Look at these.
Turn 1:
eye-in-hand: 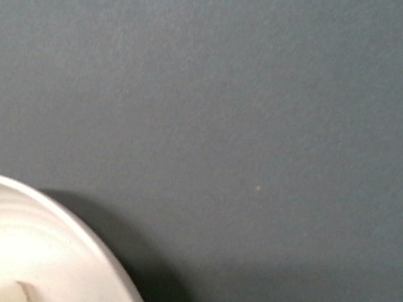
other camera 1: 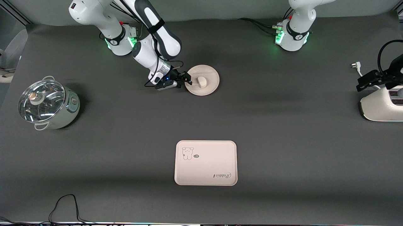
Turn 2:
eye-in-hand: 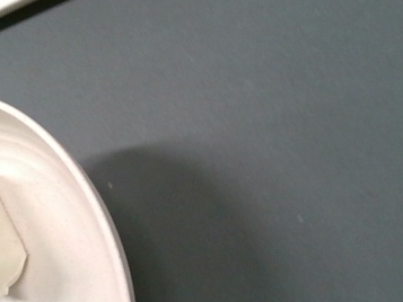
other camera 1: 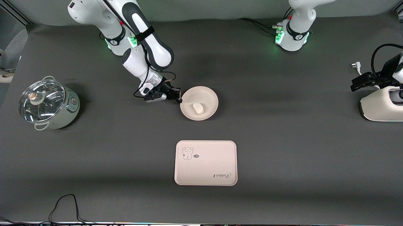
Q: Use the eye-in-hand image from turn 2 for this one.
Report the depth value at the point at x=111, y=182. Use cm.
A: Approximately 24.9cm.
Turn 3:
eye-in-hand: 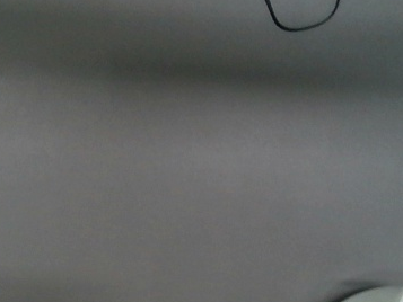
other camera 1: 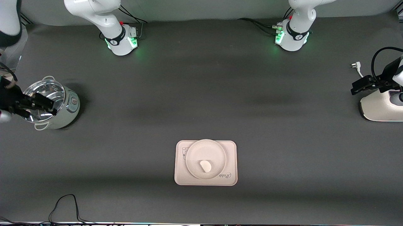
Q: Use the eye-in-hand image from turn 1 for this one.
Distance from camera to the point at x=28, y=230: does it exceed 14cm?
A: Yes.
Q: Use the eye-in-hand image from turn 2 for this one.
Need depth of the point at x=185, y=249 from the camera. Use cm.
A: That's 22.4cm.
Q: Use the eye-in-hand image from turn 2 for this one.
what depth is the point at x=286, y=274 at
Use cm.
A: Close to 20.2cm.
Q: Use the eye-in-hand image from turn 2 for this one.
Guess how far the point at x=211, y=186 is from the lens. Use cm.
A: Looks like 22.2cm.
